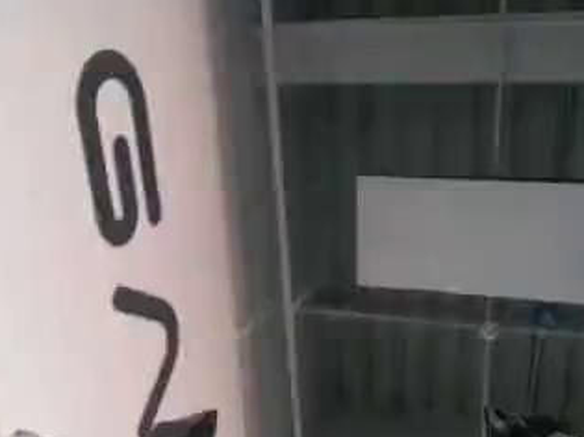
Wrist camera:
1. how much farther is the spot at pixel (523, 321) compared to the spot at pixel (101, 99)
1.16 m
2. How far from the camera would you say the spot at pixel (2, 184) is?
1.34 m
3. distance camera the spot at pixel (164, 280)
1.97 m
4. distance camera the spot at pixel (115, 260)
1.72 m
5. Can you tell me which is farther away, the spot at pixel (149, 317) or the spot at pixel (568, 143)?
the spot at pixel (568, 143)
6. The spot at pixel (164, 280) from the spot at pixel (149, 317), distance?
0.13 m
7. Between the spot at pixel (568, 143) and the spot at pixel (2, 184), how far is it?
2.14 m
